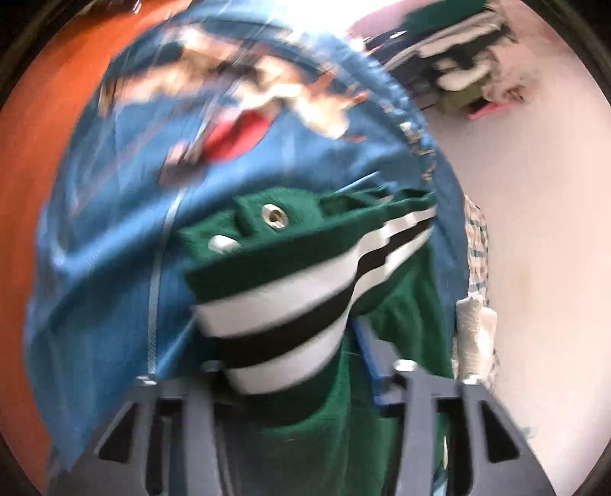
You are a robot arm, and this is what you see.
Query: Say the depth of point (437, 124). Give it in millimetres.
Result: 1253 millimetres
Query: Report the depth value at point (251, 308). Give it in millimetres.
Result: 62 millimetres
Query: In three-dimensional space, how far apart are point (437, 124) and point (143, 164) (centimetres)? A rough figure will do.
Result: 177 centimetres
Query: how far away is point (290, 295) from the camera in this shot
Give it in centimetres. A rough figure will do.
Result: 7 centimetres
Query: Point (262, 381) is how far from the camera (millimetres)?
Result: 69 millimetres
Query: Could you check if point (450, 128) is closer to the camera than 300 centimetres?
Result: yes
